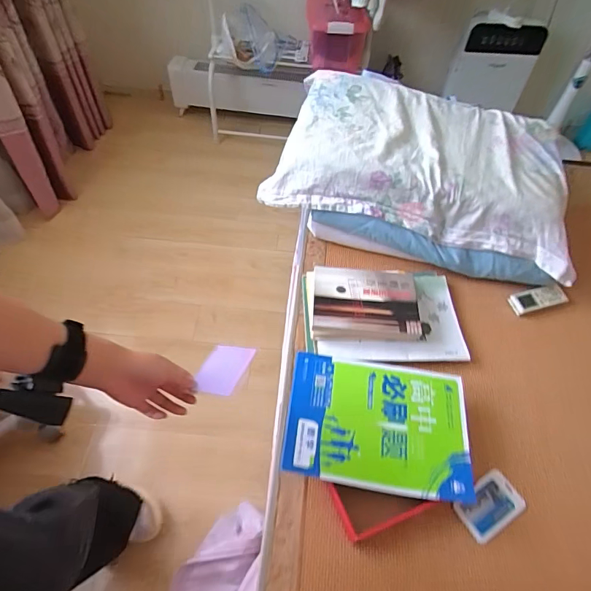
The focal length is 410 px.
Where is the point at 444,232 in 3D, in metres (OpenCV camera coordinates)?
(0.322, -0.136, 0.881)

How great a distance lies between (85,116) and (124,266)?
2.805 feet

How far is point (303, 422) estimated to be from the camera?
0.661 m

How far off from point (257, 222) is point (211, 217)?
0.205 metres

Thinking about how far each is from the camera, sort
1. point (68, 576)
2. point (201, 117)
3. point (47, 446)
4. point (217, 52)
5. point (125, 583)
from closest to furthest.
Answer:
point (68, 576), point (125, 583), point (47, 446), point (217, 52), point (201, 117)

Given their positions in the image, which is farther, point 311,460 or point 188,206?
point 188,206

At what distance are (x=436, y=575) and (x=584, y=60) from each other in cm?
212.8

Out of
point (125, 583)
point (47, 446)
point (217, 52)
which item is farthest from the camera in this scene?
point (217, 52)

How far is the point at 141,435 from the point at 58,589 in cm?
56.1

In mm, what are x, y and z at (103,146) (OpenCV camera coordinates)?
(-932, -724, 1977)

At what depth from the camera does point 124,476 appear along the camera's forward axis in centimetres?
107.8

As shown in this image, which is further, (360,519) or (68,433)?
(68,433)

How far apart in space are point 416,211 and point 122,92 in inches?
80.74

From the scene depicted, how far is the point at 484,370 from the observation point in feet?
2.662

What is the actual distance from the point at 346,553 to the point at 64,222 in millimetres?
1624

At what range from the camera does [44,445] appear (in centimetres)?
110.9

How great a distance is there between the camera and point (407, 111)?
933 mm

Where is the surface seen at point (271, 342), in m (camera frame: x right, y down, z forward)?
(-0.078, 0.155, 1.344)

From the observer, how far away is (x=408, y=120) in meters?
0.922

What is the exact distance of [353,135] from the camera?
35.79 inches

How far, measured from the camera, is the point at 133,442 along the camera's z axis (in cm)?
112.5

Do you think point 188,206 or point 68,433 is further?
point 188,206

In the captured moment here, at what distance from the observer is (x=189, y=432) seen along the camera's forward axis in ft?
3.722
